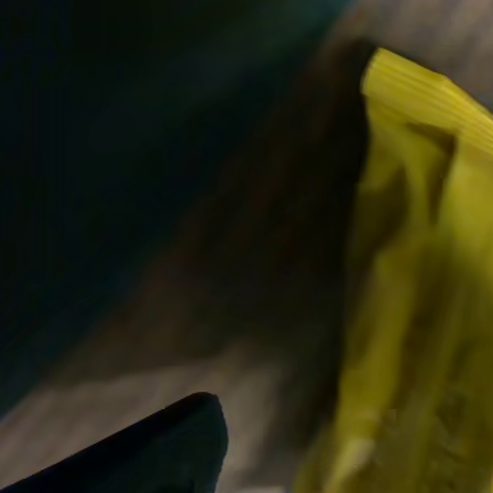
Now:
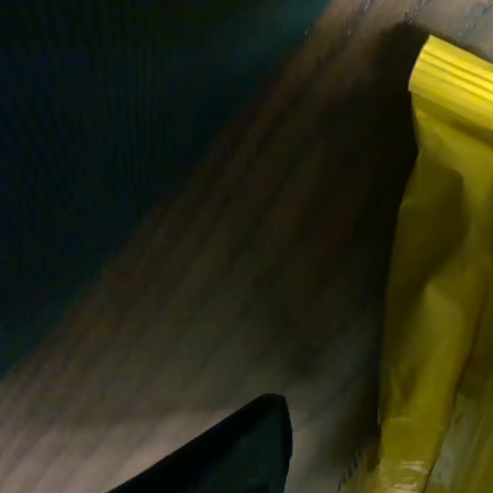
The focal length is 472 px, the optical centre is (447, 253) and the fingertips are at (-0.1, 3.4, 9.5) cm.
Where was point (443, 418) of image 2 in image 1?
[393, 373]
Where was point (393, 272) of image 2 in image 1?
[350, 248]
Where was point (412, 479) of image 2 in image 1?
[369, 428]
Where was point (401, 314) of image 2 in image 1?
[357, 281]
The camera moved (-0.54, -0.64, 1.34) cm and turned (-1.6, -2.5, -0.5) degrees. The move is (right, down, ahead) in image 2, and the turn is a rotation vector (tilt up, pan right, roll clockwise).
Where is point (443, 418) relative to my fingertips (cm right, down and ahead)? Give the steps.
In image 1: (393, 373)
Lens distortion: small
Without the rotation = (393, 373) rotated by (1.6, 2.5, 0.5) degrees = (413, 358)
Shift in y = 358 − 418 = -60 px
Pixels from centre = 358 − 253 = 105 px
Depth = (focal length × move down − pixels from centre × move ahead) / shift = (472 × (-0.64) − 105 × 1.34) / (-60) = (-302.08 − 140.7) / (-60) = -442.78 / (-60) = 7.4 cm
Right of the camera = (x − centre x) × depth / focal length = (443 − 447) × 7.4 / 472 = -0.1 cm
Down from the camera = (y − centre y) × depth / focal length = (418 − 253) × 7.4 / 472 = 2.6 cm
From the fingertips = (right, down, depth) − fingertips = (-0.1, 2.6, 7.4) − (-0.1, 3.4, 9.5) = (0.0, -0.8, -2.1) cm
If I closed now, would that point be between the fingertips? maybe
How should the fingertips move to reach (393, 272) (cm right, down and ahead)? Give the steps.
In image 1: (350, 248)
Lens distortion: small
Without the rotation = (350, 248) rotated by (1.6, 2.5, 0.5) degrees = (371, 234)
Shift in y = 234 − 272 = -38 px
Pixels from centre = 234 − 253 = -19 px
Depth = (focal length × move down − pixels from centre × move ahead) / shift = (472 × (-0.64) − (-19) × 1.34) / (-38) = (-302.08 − (-25.46)) / (-38) = -276.62 / (-38) = 7.3 cm
Right of the camera = (x − centre x) × depth / focal length = (393 − 447) × 7.3 / 472 = -0.8 cm
Down from the camera = (y − centre y) × depth / focal length = (272 − 253) × 7.3 / 472 = 0.3 cm
From the fingertips = (right, down, depth) − fingertips = (-0.8, 0.3, 7.3) − (-0.1, 3.4, 9.5) = (-0.7, -3.1, -2.2) cm
If I closed now, would that point be between the fingertips? no
